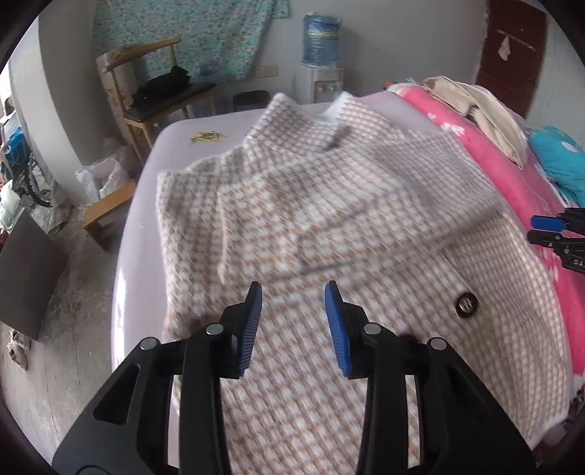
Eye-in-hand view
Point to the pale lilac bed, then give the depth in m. column 191, row 124, 0.391 m
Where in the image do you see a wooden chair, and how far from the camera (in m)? column 165, row 99, 0.766 m
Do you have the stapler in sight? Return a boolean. false
